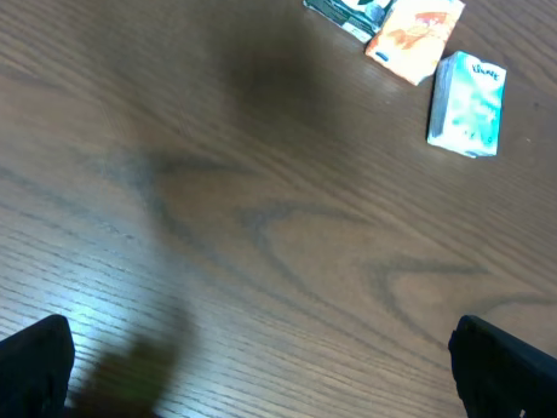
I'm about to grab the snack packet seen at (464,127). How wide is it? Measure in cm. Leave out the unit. 5.6
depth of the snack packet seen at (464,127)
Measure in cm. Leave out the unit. 30.6
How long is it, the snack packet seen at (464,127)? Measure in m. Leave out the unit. 0.078
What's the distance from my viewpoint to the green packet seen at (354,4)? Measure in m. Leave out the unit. 0.292
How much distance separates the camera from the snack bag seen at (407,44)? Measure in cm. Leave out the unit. 29.7
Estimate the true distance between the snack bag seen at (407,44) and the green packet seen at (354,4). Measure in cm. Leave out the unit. 5.0
